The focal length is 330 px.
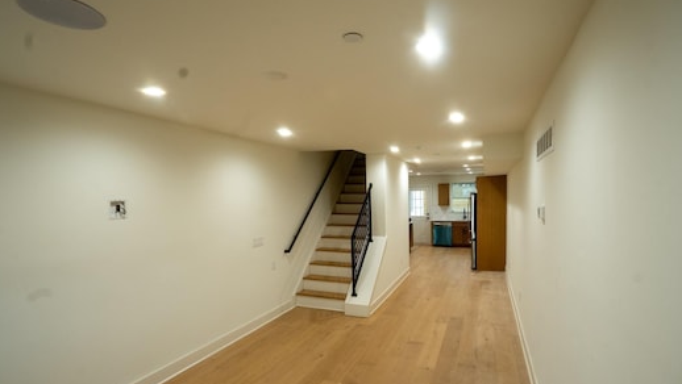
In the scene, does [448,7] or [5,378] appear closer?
[448,7]

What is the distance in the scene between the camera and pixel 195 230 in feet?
11.4

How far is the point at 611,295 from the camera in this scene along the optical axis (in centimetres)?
103

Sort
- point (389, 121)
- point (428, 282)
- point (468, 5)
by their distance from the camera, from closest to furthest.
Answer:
point (468, 5) < point (389, 121) < point (428, 282)

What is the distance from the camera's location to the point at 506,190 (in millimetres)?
6667

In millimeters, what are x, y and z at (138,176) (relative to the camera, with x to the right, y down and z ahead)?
(-1725, -120, 2917)

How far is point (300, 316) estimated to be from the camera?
461cm

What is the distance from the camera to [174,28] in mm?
1485

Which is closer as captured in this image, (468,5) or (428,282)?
(468,5)

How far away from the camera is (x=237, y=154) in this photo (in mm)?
4045

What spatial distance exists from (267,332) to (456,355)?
2275 millimetres

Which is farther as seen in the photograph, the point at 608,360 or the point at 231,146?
the point at 231,146

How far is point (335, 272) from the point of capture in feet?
17.0

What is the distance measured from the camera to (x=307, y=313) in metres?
4.71

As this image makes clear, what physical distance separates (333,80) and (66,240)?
7.18ft

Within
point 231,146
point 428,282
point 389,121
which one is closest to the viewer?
point 389,121

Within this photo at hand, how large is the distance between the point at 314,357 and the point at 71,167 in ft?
8.80

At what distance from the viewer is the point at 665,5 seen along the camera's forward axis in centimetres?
74

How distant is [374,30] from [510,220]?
5.19 metres

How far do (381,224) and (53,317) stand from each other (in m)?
4.09

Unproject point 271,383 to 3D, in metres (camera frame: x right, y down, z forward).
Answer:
(-0.62, 1.74, 2.92)

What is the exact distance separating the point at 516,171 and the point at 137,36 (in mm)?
4653

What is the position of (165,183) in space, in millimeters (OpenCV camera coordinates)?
(-1632, -70, 3160)
